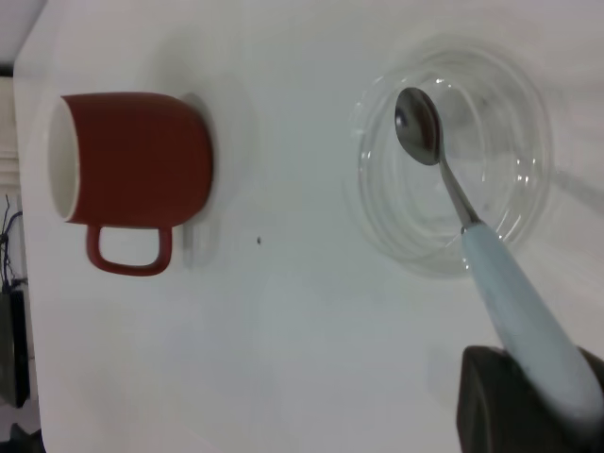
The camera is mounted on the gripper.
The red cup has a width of 108 millimetres.
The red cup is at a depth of 350 millimetres.
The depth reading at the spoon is 103 millimetres.
